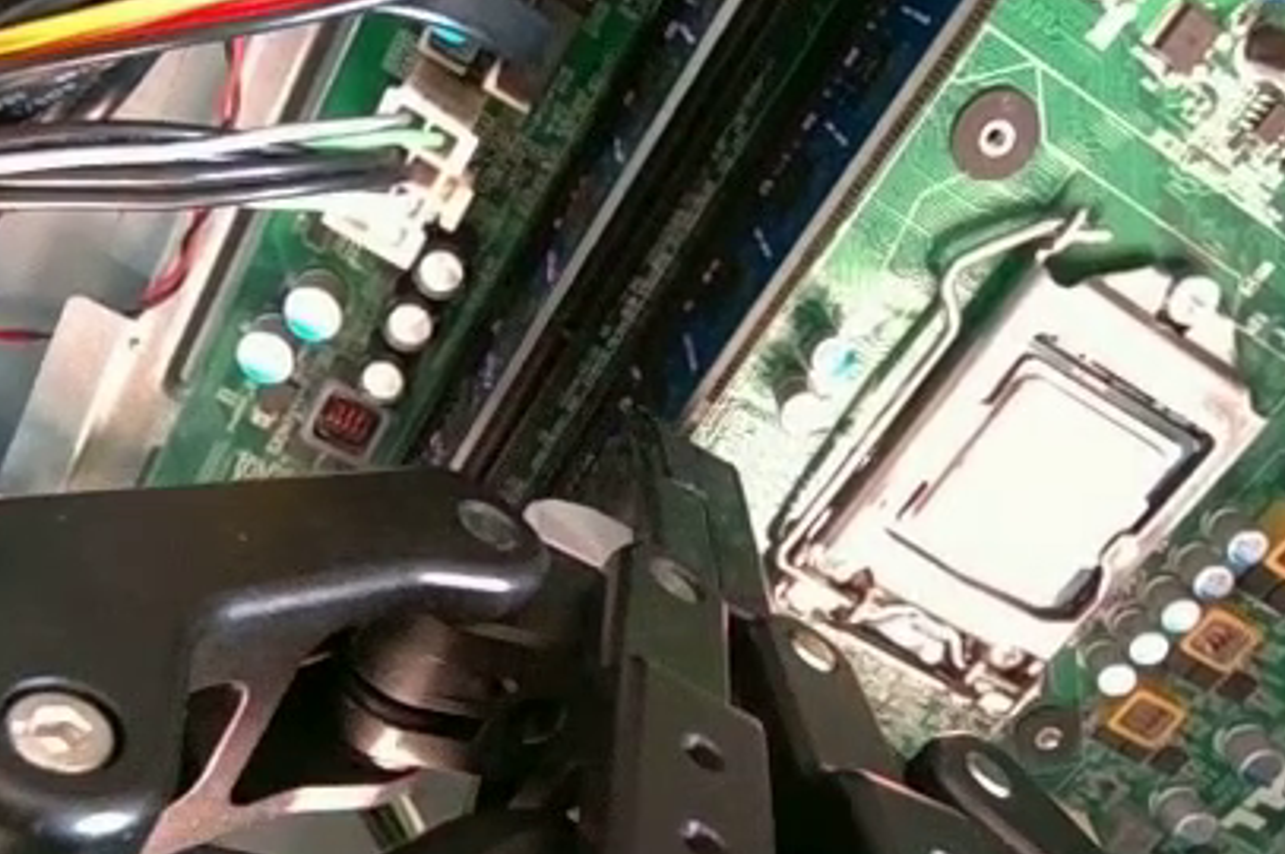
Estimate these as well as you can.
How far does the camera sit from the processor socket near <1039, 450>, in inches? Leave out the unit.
7.3
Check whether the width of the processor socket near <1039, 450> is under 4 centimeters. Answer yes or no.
no
